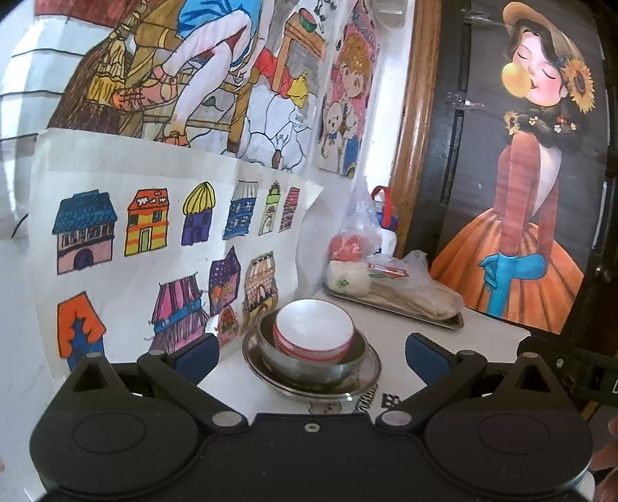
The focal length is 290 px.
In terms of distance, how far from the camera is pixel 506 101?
68.5 centimetres

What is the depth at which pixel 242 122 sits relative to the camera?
24.9cm

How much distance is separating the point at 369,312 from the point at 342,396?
288 millimetres

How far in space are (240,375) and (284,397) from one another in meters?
0.057

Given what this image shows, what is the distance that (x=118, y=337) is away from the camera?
0.602ft

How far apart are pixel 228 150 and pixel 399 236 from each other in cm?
56.5

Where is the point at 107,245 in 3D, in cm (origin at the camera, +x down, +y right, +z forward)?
(-1.4, -13.7, 15.9)

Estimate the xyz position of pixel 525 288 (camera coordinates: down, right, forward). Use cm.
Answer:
(7.7, 74.3, 80.3)

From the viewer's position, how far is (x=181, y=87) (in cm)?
16.9

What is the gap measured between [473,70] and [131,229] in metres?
1.072

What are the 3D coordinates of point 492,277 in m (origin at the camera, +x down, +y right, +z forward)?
(0.038, 0.613, 0.846)

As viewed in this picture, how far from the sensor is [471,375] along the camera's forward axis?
76mm

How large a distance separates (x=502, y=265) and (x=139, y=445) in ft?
3.398

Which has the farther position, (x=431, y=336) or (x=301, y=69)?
(x=431, y=336)

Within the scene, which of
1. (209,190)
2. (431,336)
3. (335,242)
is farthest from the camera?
(335,242)

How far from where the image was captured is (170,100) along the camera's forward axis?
0.167 m

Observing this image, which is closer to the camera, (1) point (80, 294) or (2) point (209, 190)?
(1) point (80, 294)

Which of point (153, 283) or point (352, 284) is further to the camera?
point (352, 284)

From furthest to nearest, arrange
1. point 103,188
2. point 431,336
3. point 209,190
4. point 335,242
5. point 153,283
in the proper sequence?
point 335,242 > point 431,336 > point 209,190 > point 153,283 > point 103,188

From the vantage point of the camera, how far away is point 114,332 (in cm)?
17.9

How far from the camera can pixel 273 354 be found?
0.280 metres

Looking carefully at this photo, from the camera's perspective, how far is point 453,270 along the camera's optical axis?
0.896 meters

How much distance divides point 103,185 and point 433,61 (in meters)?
0.801
